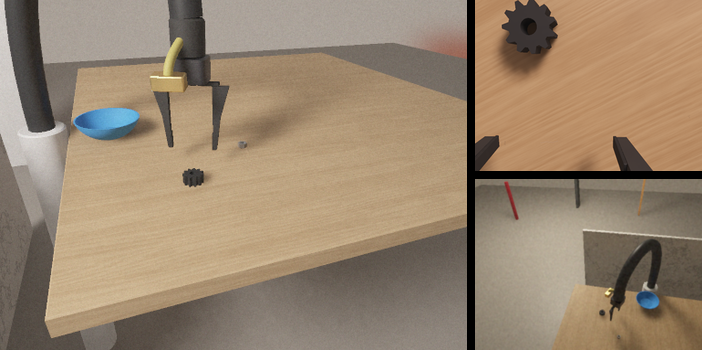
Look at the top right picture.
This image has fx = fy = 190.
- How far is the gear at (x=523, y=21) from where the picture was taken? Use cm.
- 12.4 cm
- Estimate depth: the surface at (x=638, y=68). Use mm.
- 144 mm
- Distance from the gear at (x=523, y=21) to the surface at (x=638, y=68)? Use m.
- 0.086 m
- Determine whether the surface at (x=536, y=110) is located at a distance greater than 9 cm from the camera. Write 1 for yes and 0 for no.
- 1
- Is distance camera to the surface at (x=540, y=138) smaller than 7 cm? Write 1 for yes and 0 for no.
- 0
